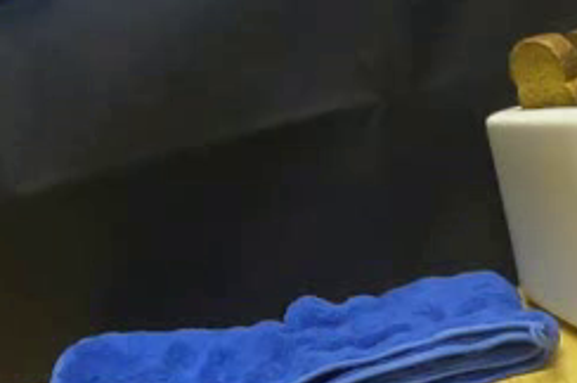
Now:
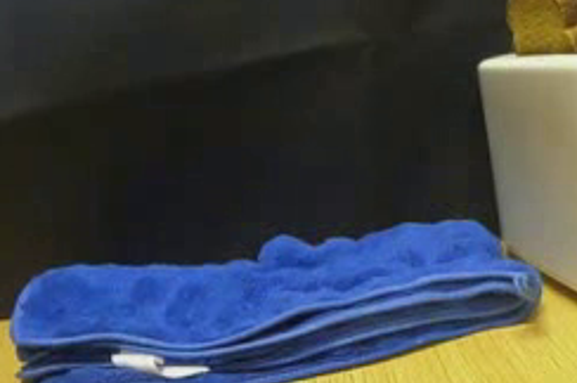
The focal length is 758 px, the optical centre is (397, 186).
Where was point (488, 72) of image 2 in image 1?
[496, 126]
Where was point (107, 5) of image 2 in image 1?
[122, 78]
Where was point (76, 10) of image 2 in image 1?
[93, 84]
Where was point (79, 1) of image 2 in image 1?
[94, 75]
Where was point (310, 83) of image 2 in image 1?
[325, 145]
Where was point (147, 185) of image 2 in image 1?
[174, 251]
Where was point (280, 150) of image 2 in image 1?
[300, 210]
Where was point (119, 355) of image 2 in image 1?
out of view
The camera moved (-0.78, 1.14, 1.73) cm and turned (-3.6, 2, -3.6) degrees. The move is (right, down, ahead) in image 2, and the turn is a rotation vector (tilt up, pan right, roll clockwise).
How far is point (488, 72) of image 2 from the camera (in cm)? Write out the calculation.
Match in image 1: (496, 126)
Lens distortion: too large to triangulate
Depth ≈ 58.0 cm
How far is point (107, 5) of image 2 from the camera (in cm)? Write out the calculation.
Match in image 1: (122, 78)
Lens distortion: too large to triangulate
Depth ≈ 57.4 cm
